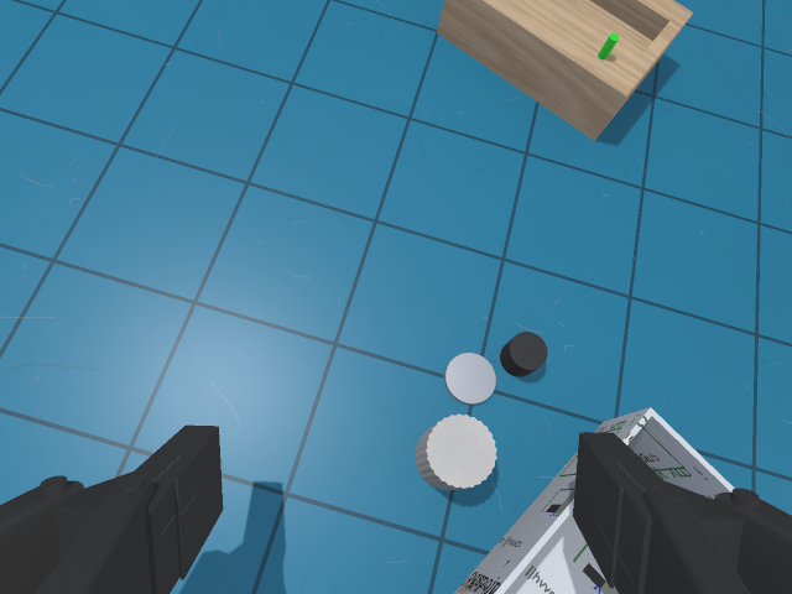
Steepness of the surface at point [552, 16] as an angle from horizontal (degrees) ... 0°
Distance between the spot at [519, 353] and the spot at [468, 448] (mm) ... 44 mm
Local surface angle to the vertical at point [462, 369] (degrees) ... 90°
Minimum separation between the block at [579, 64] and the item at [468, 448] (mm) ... 150 mm
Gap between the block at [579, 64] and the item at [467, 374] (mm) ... 122 mm
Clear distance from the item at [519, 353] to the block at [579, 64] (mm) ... 108 mm
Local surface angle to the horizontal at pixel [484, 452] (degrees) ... 0°
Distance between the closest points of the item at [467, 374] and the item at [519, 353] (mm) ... 4 mm
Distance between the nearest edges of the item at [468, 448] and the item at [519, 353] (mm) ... 29 mm
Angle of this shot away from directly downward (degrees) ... 22°
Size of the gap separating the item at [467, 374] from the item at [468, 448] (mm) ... 9 mm
